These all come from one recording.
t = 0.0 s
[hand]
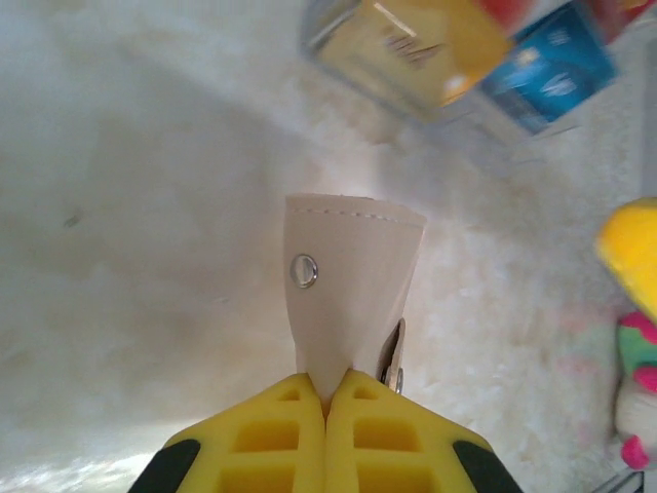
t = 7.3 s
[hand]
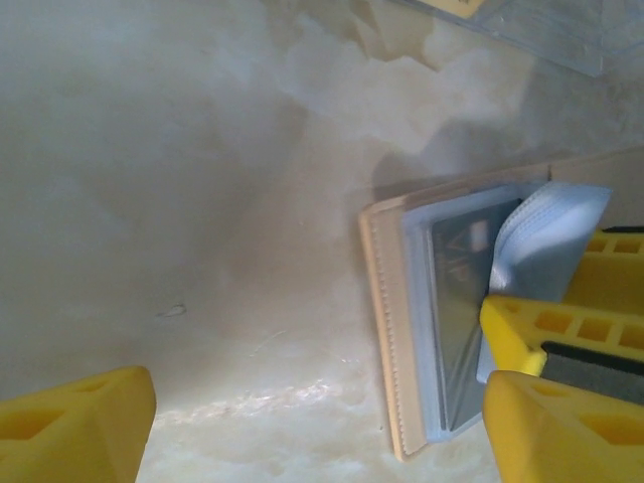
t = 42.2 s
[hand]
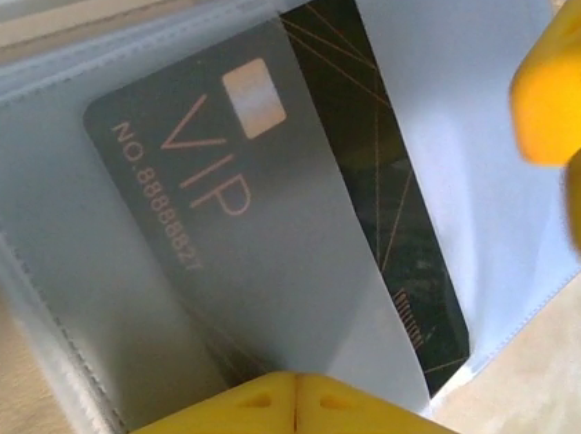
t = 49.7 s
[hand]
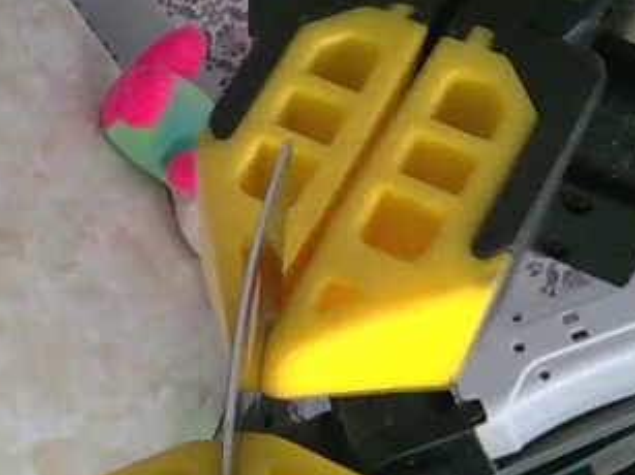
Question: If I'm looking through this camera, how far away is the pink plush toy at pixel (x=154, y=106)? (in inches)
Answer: 21.7

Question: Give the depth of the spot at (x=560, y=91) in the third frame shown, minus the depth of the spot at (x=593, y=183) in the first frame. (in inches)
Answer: -14.9

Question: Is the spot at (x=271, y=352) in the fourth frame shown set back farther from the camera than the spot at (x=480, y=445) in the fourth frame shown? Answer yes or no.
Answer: No

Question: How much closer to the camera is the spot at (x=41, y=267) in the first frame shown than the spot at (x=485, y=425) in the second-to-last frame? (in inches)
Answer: 0.9

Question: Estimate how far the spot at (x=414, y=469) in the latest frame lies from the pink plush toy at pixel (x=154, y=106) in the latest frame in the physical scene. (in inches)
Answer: 11.4

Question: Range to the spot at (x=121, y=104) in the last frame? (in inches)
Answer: 21.9

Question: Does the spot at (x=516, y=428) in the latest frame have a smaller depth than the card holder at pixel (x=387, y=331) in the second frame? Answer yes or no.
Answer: No

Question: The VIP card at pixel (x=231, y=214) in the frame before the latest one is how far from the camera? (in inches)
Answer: 3.8

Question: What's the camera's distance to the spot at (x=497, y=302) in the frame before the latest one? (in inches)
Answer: 5.5

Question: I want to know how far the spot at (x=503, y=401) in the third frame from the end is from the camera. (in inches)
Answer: 3.4

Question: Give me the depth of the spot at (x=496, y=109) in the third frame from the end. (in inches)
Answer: 7.0

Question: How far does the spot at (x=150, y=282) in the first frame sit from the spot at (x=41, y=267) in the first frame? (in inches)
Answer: 1.3

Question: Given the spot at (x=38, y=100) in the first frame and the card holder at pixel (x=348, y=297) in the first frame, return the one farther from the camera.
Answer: spot at (x=38, y=100) in the first frame

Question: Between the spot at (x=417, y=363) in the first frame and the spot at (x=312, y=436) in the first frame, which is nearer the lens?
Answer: spot at (x=312, y=436) in the first frame

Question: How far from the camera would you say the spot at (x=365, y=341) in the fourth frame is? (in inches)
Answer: 4.9

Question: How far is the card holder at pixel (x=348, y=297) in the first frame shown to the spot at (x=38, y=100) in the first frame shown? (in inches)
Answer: 4.3

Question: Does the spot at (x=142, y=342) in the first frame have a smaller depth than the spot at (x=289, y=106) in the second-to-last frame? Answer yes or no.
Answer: No

